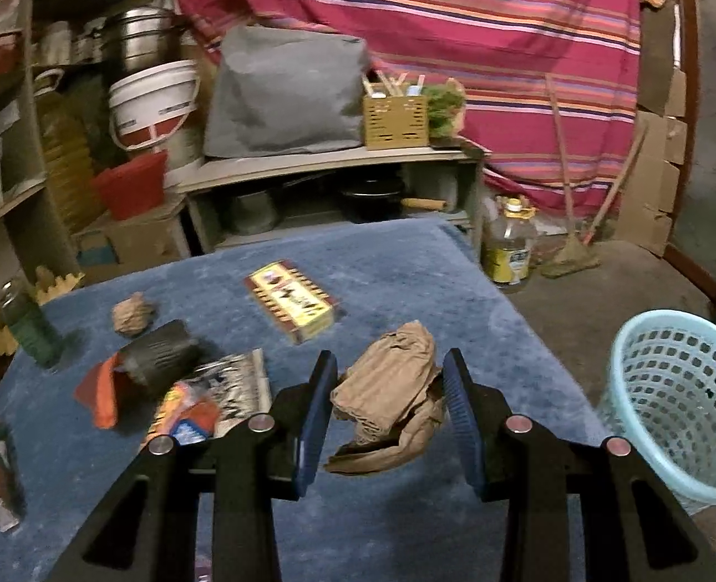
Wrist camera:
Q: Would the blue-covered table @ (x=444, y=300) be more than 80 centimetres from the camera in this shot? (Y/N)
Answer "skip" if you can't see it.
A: N
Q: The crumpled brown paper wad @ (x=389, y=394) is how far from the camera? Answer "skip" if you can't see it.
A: From the viewpoint of this photo, the crumpled brown paper wad @ (x=389, y=394) is 9.2 centimetres away.
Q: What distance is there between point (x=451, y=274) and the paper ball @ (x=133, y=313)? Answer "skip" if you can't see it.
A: Measured point to point, point (x=451, y=274) and the paper ball @ (x=133, y=313) are 38.0 centimetres apart.
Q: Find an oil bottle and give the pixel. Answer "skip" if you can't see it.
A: (x=510, y=250)
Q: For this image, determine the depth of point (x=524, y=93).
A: Point (x=524, y=93) sits 102.8 centimetres from the camera.
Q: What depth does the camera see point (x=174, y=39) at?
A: Point (x=174, y=39) has a depth from the camera of 71.7 centimetres.
